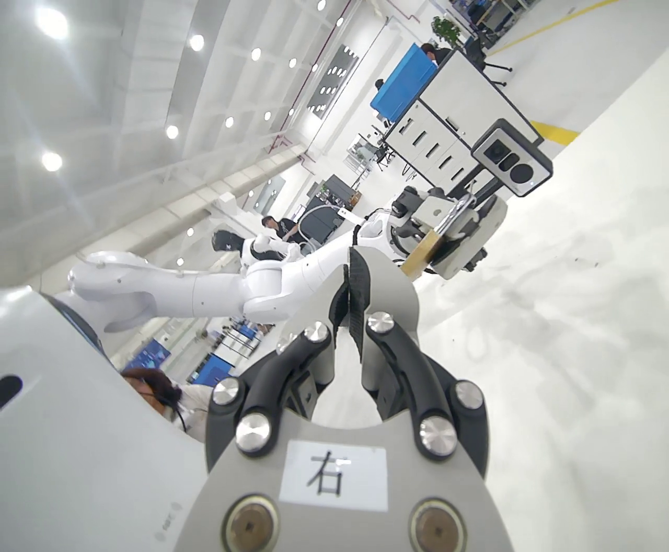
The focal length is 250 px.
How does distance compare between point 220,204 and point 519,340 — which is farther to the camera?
point 220,204

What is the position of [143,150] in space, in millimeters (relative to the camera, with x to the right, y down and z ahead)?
(-2765, -1571, 3352)

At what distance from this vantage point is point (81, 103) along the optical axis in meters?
2.358

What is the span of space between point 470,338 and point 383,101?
1906 millimetres

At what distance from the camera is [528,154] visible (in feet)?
0.657

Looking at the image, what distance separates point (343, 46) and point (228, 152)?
3.221m

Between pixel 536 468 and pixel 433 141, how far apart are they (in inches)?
81.01

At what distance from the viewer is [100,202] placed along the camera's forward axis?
10.576 feet

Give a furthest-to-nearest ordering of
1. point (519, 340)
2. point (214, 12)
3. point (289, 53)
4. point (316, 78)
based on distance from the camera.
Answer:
point (316, 78), point (289, 53), point (214, 12), point (519, 340)

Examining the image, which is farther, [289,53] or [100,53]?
[289,53]

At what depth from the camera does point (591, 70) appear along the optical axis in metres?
1.635

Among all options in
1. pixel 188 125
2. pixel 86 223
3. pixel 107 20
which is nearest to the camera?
pixel 107 20

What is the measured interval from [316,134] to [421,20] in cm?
291.5

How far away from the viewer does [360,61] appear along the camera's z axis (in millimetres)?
5054

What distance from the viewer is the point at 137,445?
28.8cm

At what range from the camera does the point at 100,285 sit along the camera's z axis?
40.8 centimetres

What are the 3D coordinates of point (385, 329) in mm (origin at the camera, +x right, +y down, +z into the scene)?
(16, 23, 85)

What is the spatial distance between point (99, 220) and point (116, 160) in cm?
94.0

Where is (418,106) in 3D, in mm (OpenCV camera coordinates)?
(567, -1098, 1739)

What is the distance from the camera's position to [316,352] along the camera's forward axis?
0.265 feet

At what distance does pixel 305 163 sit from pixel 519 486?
19.982 ft

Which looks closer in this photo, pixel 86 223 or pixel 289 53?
pixel 86 223

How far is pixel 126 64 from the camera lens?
2468mm
